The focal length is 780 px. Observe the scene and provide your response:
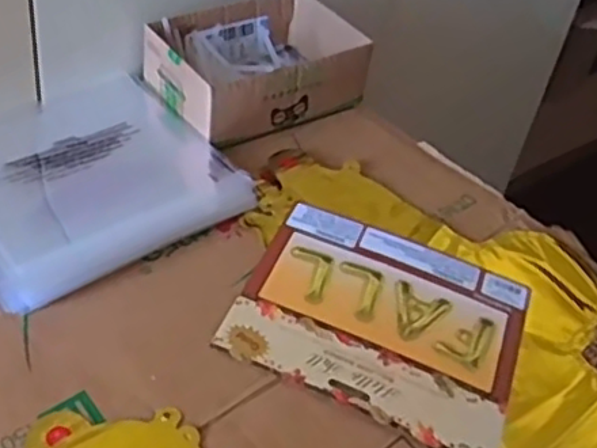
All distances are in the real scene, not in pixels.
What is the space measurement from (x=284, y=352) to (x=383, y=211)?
177 millimetres

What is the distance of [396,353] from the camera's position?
57.0 centimetres

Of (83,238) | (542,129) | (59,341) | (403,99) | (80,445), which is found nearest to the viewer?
(80,445)

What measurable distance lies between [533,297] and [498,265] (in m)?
0.036

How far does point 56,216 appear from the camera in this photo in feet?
1.982

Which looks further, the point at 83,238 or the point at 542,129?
the point at 542,129

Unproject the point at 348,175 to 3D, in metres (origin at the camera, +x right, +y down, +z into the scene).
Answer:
(0.043, -0.044, 0.700)

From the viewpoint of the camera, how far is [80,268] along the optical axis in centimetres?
57.9

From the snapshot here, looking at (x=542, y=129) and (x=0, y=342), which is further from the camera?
(x=542, y=129)

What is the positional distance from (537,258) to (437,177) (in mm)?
114

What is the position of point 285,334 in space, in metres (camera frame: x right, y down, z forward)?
(-0.010, 0.076, 0.564)

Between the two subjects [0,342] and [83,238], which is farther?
[83,238]

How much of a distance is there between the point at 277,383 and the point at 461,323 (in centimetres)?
15.0

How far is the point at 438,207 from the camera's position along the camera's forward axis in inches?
27.31

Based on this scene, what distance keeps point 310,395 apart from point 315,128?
299mm

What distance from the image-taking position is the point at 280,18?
0.820 metres

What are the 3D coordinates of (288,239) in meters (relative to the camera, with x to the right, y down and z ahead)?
(-0.009, 0.011, 0.631)

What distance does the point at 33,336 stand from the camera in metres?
0.531

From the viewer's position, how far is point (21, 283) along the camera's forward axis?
1.814 feet

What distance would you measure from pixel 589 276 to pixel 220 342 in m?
0.314

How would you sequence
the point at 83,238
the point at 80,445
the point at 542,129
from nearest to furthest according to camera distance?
the point at 80,445 < the point at 83,238 < the point at 542,129

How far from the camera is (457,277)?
630mm

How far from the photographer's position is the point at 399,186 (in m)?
0.706
